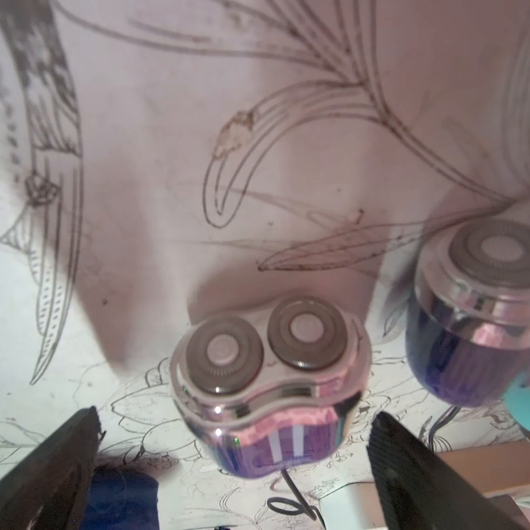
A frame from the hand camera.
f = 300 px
Q1. Could you estimate how far the blue twin-head electric shaver at <266, 389> is from the camera (cm)?
A1. 7.6 cm

Q2. Side offset from my fingertips to the blue twin-head electric shaver at <266, 389> (cm)?
A2. right by 0.8 cm

Q3. Tell me the up/down offset of the blue twin-head electric shaver at <266, 389> relative to the end effector's line of sight in the wrist image. I need it in cm.
A3. up by 2.6 cm

